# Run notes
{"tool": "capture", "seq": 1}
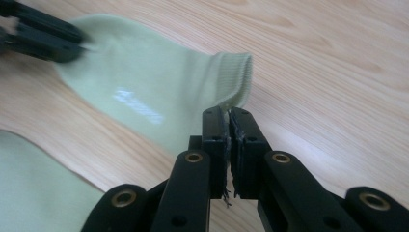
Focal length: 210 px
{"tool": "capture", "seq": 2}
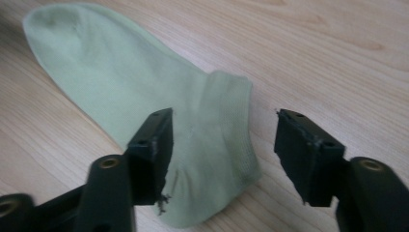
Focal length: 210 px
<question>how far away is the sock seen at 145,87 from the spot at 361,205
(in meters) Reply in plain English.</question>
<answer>The real-world distance between the spot at 361,205 and the sock seen at 145,87 is approximately 0.133 m.</answer>
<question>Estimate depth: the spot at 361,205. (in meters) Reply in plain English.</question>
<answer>The spot at 361,205 lies at roughly 0.053 m from the camera.</answer>
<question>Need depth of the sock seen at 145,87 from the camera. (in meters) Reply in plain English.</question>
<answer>The distance from the camera to the sock seen at 145,87 is 0.149 m.</answer>
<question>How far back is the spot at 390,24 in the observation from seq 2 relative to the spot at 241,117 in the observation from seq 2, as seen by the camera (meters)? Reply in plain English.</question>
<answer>The depth offset of the spot at 390,24 in the observation from seq 2 relative to the spot at 241,117 in the observation from seq 2 is 0.041 m.</answer>
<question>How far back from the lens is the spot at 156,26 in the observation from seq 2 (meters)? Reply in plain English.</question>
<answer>The distance between the camera and the spot at 156,26 in the observation from seq 2 comes out to 0.176 m.</answer>
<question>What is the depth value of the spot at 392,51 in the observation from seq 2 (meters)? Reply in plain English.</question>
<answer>The estimated depth of the spot at 392,51 in the observation from seq 2 from the camera is 0.162 m.</answer>
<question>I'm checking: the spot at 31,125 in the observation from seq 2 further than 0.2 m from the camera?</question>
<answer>no</answer>
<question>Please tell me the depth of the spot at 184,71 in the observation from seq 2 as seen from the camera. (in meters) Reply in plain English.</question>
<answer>The spot at 184,71 in the observation from seq 2 sits 0.155 m from the camera.</answer>
